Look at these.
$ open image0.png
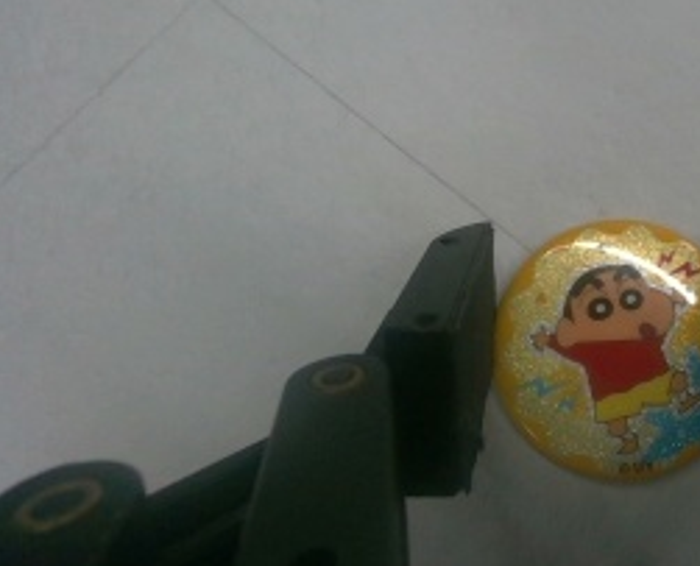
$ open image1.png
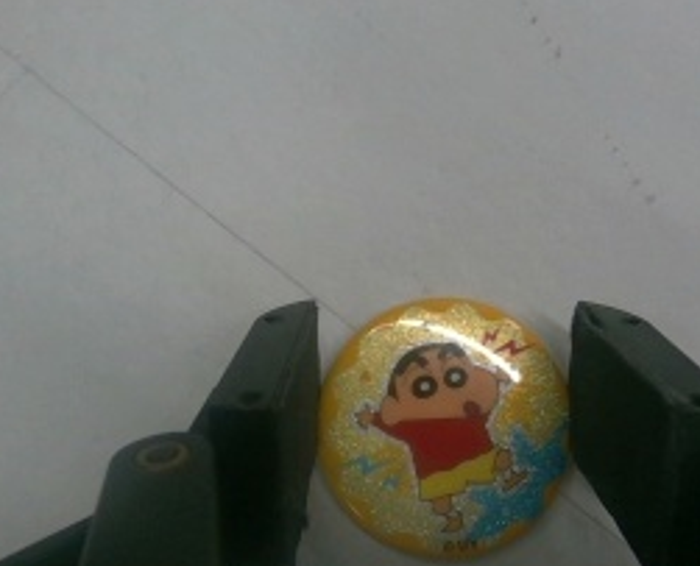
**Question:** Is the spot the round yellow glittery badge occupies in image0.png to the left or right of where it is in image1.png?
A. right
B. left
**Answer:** A

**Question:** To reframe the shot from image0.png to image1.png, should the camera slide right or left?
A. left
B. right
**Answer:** B

